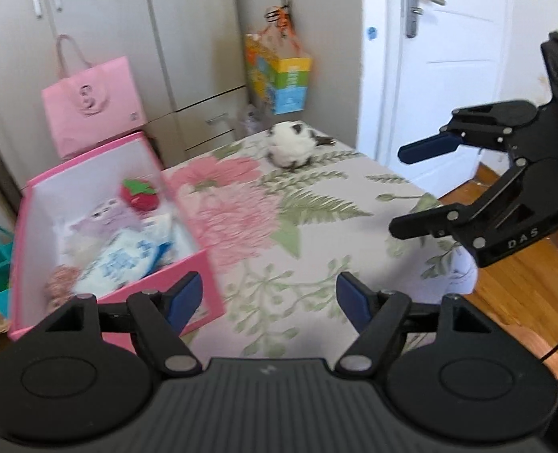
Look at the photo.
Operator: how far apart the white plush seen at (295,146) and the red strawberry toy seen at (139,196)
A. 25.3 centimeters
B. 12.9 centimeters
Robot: A
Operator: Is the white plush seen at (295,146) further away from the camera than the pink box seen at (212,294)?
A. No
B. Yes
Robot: B
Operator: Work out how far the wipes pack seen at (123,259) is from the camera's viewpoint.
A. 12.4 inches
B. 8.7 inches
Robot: A
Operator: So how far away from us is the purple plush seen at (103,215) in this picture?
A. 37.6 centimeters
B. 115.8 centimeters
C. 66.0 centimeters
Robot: A
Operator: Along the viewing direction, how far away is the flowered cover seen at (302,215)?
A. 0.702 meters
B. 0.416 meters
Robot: B
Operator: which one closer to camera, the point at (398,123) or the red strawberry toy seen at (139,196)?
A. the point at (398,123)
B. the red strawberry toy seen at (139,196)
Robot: B
